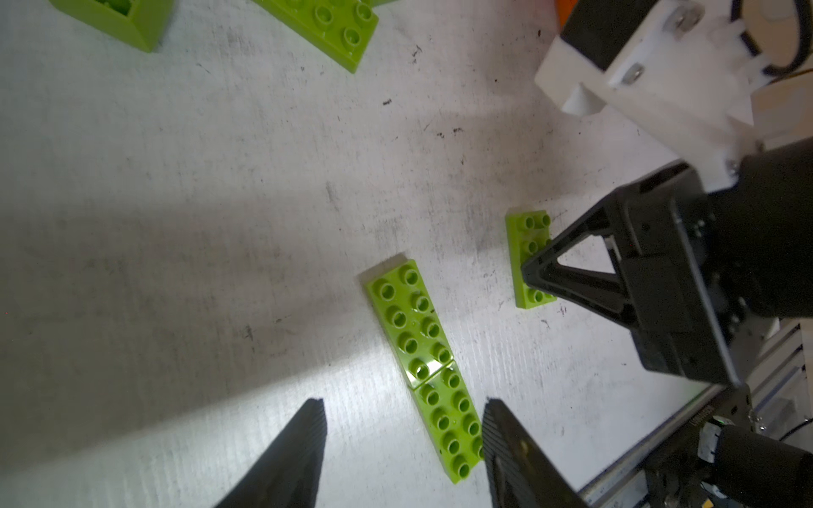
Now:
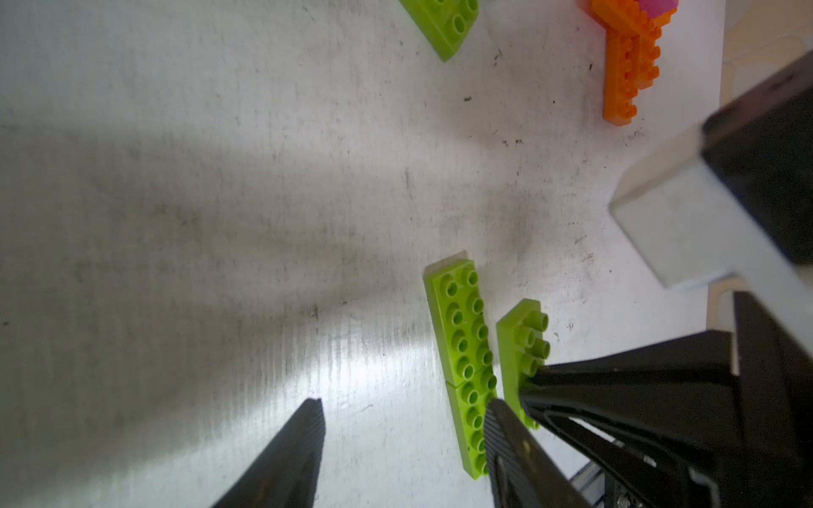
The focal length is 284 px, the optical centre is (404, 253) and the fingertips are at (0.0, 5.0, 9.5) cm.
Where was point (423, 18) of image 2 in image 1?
[318, 40]
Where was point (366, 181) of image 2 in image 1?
[284, 204]
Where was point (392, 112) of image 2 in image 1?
[303, 134]
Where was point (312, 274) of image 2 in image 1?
[240, 298]
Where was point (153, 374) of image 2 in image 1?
[102, 403]
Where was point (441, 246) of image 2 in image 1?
[379, 250]
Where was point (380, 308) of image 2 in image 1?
[319, 320]
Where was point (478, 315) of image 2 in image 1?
[426, 314]
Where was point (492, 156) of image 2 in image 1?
[426, 152]
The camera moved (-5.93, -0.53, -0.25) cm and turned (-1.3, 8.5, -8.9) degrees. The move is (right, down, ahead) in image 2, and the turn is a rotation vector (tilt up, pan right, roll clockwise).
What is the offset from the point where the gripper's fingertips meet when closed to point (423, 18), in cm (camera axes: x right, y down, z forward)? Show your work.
Same point in image 1: (318, 40)
Lens distortion: small
Without the rotation = (318, 40) rotated by (1.3, -8.5, 8.9) degrees = (305, 4)
Disparity in x = 305 − 423 = -118 px
Pixels from centre = 305 − 404 = -99 px
Depth = (focal length × move right − pixels from centre × move ahead) / disparity = (284 × (-5.93) − (-99) × (-0.25)) / (-118) = (-1684.12 − 24.75) / (-118) = -1708.87 / (-118) = 14.5 cm
Right of the camera ≈ 1.0 cm
Down from the camera ≈ -11.3 cm
Offset = (right, down, depth) − fingertips = (1.0, -11.3, 14.5) − (0.0, 5.0, 9.5) = (1.0, -16.3, 5.0) cm
If I closed now, would that point be between the fingertips? no
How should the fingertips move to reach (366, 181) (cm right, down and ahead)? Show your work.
Same point in image 1: (284, 204)
Lens distortion: small
Without the rotation = (284, 204) rotated by (1.3, -8.5, 8.9) degrees = (241, 170)
Disparity in x = 241 − 366 = -125 px
Pixels from centre = 241 − 404 = -163 px
Depth = (focal length × move right − pixels from centre × move ahead) / disparity = (284 × (-5.93) − (-163) × (-0.25)) / (-125) = (-1684.12 − 40.75) / (-125) = -1724.87 / (-125) = 13.8 cm
Right of the camera ≈ -1.9 cm
Down from the camera ≈ -3.3 cm
Offset = (right, down, depth) − fingertips = (-1.9, -3.3, 13.8) − (0.0, 5.0, 9.5) = (-1.9, -8.3, 4.3) cm
If I closed now, would that point be between the fingertips? no
